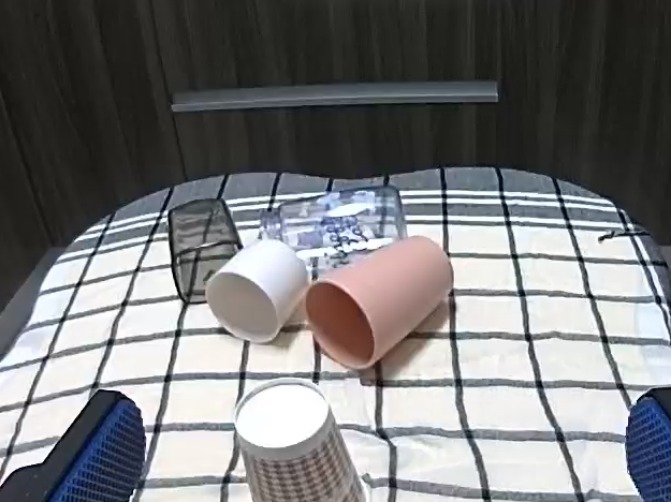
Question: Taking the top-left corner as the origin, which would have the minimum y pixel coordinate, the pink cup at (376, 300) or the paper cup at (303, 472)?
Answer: the pink cup

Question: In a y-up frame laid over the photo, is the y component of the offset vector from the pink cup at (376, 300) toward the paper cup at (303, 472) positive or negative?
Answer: negative

